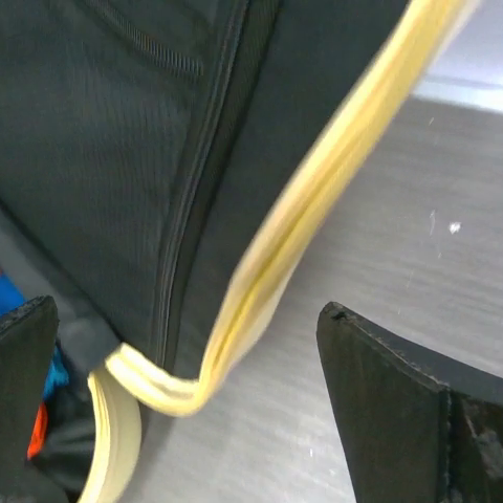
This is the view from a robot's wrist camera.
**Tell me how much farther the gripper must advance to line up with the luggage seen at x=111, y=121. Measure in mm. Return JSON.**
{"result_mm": 113}

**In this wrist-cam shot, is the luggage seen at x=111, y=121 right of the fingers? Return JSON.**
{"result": false}

